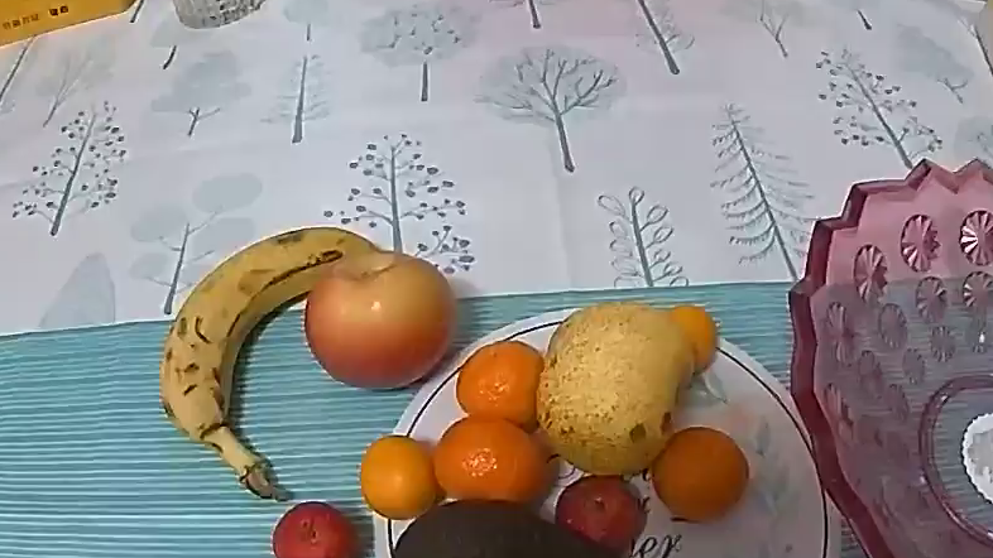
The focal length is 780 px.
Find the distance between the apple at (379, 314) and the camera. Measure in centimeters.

31.8 centimeters

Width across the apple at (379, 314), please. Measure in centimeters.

6.4 centimeters

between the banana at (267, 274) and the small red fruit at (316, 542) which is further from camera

the banana

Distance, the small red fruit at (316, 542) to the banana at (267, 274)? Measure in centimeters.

14.2 centimeters

